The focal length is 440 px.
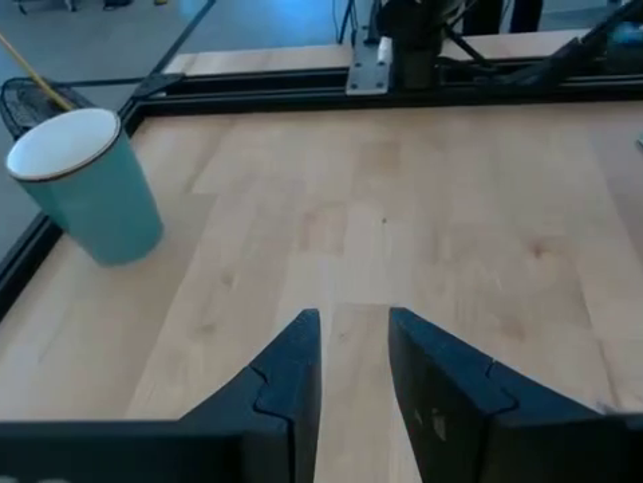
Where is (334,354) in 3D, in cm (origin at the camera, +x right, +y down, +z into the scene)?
(0.9, 8.2, 31.5)

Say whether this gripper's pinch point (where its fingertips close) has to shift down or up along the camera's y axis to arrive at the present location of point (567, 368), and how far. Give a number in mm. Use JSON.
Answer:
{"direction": "down", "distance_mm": 63}

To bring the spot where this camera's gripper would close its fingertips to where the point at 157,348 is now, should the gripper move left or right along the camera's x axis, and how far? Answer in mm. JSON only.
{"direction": "left", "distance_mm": 136}

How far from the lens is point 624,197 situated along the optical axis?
1.254 ft

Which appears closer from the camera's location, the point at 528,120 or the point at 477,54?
the point at 528,120

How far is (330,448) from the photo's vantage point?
0.271 meters

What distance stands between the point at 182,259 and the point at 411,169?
0.787 feet

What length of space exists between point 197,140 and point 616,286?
0.448m

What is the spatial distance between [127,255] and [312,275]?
0.571ft

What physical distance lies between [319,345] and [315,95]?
18.96 inches

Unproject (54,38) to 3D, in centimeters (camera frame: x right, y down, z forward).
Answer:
(-205.9, -156.3, 326.7)

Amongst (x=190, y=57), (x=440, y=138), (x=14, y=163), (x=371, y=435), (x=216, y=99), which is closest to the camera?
(x=371, y=435)

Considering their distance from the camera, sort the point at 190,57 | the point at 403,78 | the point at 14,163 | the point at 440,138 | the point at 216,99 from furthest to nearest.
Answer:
the point at 190,57 → the point at 216,99 → the point at 403,78 → the point at 440,138 → the point at 14,163

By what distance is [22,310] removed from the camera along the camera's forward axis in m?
0.377

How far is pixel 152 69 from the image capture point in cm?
269.3

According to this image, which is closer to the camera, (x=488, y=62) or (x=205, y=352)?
(x=205, y=352)

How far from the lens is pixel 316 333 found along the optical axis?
3.63 inches

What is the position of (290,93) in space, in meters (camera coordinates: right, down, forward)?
(-0.040, -0.186, 0.546)

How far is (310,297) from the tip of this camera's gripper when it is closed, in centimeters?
24.4

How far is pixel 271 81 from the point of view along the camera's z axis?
0.573m

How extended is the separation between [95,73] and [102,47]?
40.9 centimetres

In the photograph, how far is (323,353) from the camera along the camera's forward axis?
31.7cm

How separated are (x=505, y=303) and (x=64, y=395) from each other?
1.106 ft

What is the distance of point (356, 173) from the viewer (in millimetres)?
448

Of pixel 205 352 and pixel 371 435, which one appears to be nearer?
pixel 371 435

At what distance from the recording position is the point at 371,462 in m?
0.263

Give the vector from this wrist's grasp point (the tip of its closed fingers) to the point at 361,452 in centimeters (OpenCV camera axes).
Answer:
(1.7, 11.1, 15.8)
